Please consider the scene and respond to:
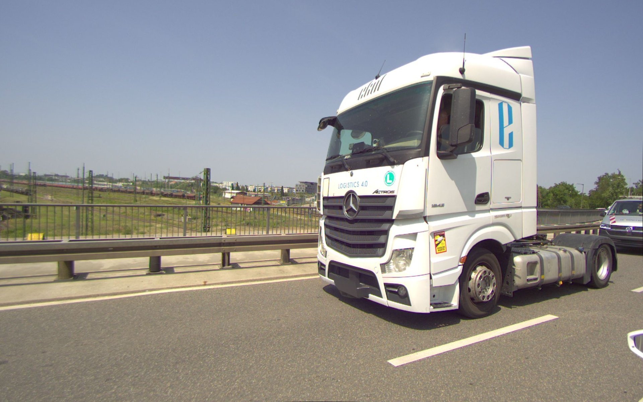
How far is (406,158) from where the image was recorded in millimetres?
4731

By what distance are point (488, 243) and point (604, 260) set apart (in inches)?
173

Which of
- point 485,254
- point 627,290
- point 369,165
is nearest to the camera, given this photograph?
point 485,254

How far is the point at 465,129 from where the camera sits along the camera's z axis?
14.0 ft

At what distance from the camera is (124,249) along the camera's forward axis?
5.70m

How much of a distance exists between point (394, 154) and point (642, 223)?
39.7ft

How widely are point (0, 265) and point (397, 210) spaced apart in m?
6.71

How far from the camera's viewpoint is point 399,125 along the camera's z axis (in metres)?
6.73

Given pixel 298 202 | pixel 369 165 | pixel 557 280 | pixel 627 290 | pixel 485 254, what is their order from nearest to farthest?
pixel 485 254 < pixel 369 165 < pixel 627 290 < pixel 557 280 < pixel 298 202

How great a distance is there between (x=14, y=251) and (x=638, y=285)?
1058 centimetres

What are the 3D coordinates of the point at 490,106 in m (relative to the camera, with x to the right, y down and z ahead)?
(2.09, -1.17, 4.14)

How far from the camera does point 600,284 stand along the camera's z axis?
6.07 metres

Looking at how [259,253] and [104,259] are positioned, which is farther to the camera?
[259,253]

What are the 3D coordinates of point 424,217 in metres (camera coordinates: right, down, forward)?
(1.36, 0.18, 4.44)

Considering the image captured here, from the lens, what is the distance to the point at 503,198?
4.69 meters

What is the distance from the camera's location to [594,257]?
6.16 meters

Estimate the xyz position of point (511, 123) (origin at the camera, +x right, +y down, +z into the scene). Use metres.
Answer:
(2.72, -1.12, 4.79)

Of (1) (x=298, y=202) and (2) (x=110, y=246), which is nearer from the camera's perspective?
(2) (x=110, y=246)

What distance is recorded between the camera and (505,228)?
4653 mm

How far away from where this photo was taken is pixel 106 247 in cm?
558

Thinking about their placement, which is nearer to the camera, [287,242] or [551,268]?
[551,268]

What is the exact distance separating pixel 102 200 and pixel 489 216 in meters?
8.35

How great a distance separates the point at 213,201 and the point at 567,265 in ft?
26.8
